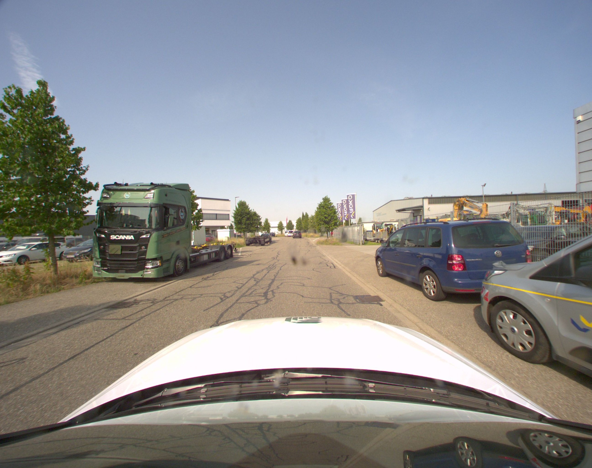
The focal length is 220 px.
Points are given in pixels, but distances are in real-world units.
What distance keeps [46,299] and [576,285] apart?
9.93 meters

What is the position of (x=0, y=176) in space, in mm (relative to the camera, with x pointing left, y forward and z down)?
(8929, 6607, -1638)

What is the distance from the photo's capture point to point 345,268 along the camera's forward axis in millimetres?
9374

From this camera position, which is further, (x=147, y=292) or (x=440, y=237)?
(x=147, y=292)

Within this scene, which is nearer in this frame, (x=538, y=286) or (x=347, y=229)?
(x=538, y=286)

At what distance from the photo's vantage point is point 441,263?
4.34 metres

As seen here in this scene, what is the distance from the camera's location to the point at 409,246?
219 inches

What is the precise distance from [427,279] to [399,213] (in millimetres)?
61000

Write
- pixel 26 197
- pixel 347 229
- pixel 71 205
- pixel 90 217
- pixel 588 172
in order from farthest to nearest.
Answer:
pixel 347 229 > pixel 588 172 > pixel 90 217 > pixel 71 205 > pixel 26 197

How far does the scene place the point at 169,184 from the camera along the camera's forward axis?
29.6ft

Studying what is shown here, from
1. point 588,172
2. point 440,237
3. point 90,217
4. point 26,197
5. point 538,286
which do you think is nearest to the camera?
point 538,286

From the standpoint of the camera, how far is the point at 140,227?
7.62 meters

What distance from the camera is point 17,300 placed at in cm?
573

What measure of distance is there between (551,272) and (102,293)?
9.19m

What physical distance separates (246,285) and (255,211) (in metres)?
33.0

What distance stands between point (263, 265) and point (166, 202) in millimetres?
5040

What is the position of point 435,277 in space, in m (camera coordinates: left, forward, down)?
(-2.76, 4.50, 0.90)

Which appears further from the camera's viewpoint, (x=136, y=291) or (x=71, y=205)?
(x=71, y=205)

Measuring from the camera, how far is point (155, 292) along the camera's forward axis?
21.5ft

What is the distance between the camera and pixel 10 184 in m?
6.60

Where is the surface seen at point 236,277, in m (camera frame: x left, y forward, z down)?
(2.33, 8.10, 1.63)

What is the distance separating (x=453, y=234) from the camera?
4.31 metres

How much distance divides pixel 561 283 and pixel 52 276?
37.8 feet
